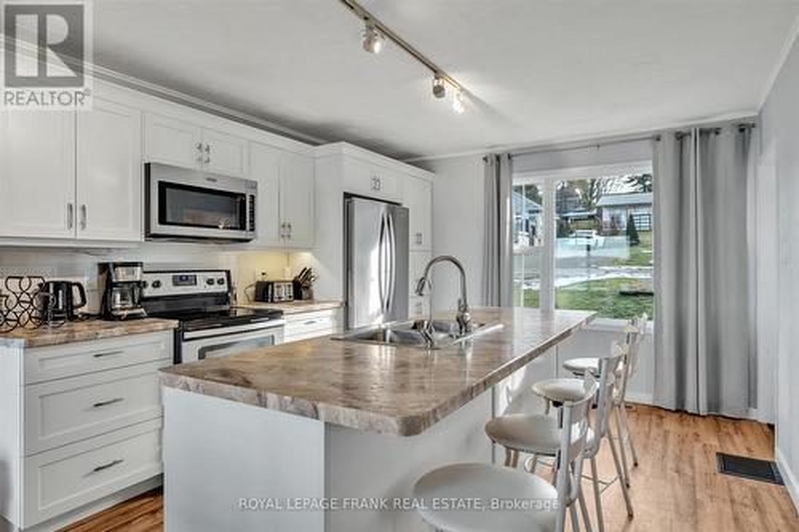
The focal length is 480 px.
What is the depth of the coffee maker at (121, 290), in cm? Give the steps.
Edge pixels: (121, 262), (121, 319)
True size ~ 34.2 cm
Size in pixels = 319 - 262 = 57 px
Distance = focal length * true size / size in pixels = 480 * 34.2 / 57 = 288.0 cm
